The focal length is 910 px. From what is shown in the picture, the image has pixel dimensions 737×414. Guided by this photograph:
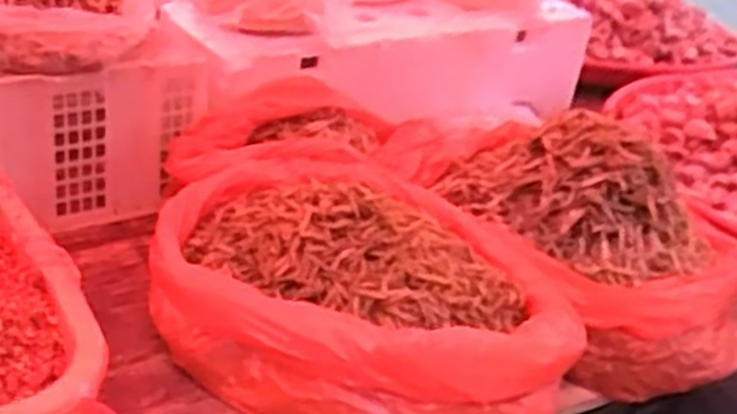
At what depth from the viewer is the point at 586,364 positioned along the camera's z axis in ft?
2.779

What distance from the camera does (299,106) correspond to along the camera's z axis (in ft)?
3.379

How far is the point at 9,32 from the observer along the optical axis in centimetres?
85.9

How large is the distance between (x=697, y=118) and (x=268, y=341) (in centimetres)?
78.6

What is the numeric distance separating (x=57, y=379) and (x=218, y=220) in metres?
0.292

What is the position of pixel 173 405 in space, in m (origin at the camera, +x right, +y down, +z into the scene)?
(-0.159, 0.164, 0.734)

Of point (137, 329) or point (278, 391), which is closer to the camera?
point (278, 391)

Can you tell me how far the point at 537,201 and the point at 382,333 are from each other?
308mm

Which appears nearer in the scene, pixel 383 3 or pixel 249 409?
pixel 249 409

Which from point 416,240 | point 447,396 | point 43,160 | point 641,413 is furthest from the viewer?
point 641,413

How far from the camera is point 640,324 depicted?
2.741 feet

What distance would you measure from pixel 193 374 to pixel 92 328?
0.534 feet

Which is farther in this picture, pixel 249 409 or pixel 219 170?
pixel 219 170

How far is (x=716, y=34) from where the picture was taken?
5.378 feet

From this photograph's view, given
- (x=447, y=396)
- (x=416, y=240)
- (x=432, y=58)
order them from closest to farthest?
1. (x=447, y=396)
2. (x=416, y=240)
3. (x=432, y=58)

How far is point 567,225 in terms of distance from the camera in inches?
35.68

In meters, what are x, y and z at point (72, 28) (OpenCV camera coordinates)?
(-0.297, -0.182, 0.884)

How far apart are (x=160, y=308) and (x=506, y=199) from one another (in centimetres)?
36.4

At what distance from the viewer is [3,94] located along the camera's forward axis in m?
0.852

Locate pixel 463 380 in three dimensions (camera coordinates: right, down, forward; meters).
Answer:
(0.066, 0.125, 0.682)

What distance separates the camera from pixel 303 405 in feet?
2.316

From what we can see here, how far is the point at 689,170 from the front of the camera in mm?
1178

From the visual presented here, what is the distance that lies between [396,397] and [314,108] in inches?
17.31
